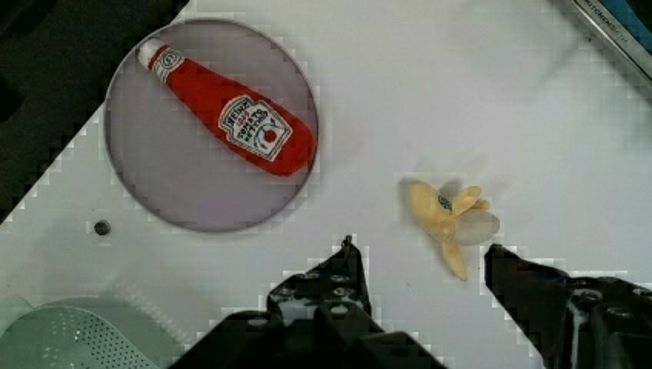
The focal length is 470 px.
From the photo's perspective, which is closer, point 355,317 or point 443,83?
point 355,317

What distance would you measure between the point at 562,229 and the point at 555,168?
0.077 metres

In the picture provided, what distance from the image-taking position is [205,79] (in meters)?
0.517

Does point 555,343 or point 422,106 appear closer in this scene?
point 555,343

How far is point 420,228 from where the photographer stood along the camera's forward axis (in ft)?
1.908

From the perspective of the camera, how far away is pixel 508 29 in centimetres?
59.2

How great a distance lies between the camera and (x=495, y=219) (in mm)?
577

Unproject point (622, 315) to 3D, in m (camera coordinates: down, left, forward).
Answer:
(0.031, -0.066, 0.109)

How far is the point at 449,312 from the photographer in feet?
1.907

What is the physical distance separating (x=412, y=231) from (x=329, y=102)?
188mm

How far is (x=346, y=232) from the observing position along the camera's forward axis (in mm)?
576

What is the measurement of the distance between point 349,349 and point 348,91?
0.508 metres

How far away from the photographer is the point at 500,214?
587 mm

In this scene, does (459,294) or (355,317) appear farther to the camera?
(459,294)

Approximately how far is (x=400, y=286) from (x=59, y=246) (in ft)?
1.335

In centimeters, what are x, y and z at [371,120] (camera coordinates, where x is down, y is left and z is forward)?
(-7.2, -4.6, 57.7)

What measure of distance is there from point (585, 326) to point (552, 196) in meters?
0.519

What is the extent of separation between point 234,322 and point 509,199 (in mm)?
540

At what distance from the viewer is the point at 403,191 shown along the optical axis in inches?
22.90

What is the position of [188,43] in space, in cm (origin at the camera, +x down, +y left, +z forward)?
(-16.2, 17.3, 56.4)

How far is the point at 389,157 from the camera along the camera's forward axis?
57.8cm
